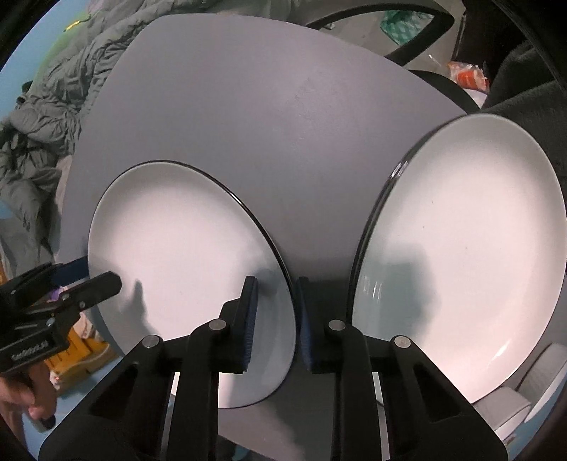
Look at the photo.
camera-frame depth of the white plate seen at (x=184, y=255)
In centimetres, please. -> 13.7 cm
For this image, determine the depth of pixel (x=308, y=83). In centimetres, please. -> 11.5 cm
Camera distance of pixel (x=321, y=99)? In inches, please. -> 4.5 in
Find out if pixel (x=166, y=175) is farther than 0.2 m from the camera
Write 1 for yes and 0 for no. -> 0
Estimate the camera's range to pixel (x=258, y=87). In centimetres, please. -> 12.2 cm
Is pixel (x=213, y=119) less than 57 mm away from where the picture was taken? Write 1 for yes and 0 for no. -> 0
